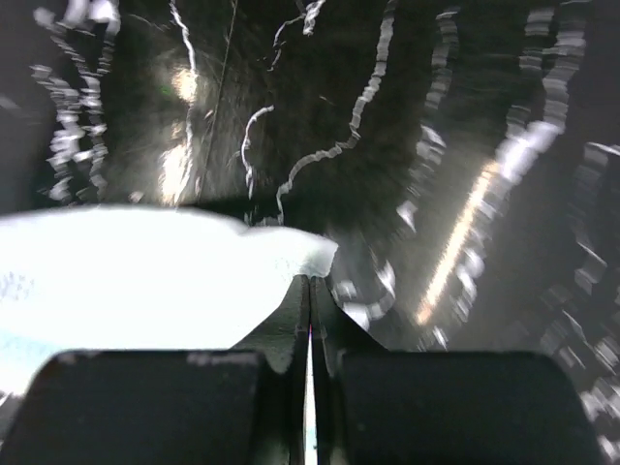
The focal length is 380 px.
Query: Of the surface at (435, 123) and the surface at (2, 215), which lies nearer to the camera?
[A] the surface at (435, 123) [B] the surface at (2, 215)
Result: A
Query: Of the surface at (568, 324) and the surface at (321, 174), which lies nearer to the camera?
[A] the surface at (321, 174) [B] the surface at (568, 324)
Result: A
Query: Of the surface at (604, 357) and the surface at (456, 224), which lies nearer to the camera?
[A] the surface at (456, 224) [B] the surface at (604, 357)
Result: A
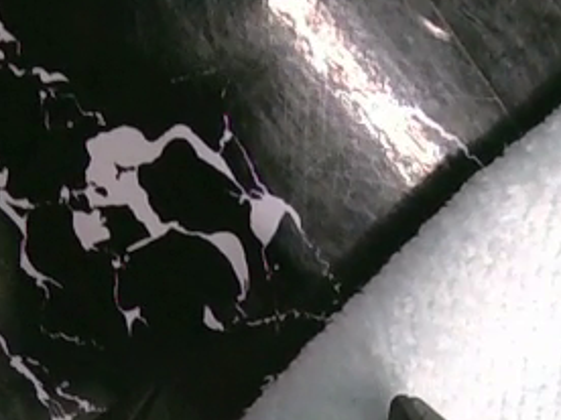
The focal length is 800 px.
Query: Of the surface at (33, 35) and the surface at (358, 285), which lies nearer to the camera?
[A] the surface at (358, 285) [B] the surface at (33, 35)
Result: B
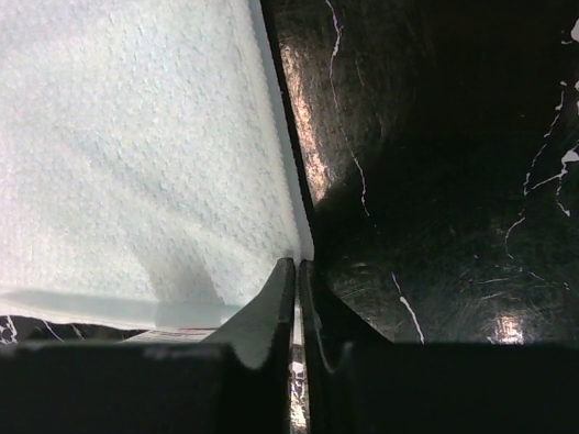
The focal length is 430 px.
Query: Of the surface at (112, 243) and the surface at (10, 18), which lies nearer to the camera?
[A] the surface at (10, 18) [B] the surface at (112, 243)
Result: A
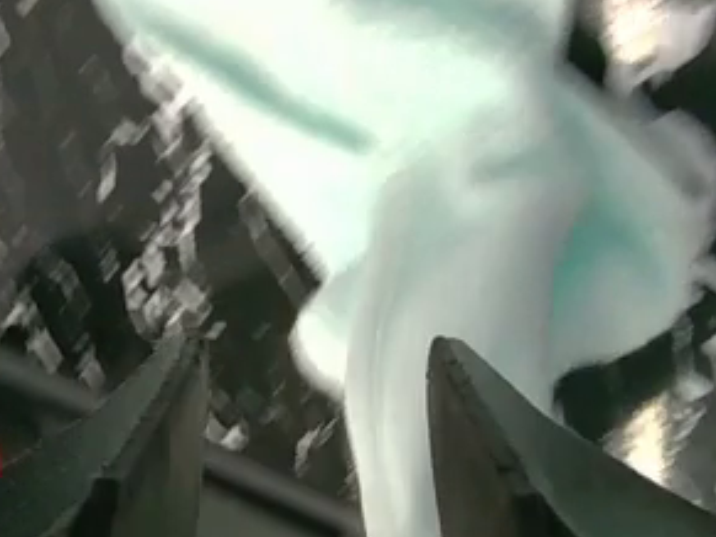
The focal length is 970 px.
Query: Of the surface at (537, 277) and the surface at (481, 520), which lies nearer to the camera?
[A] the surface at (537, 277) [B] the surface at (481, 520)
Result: B
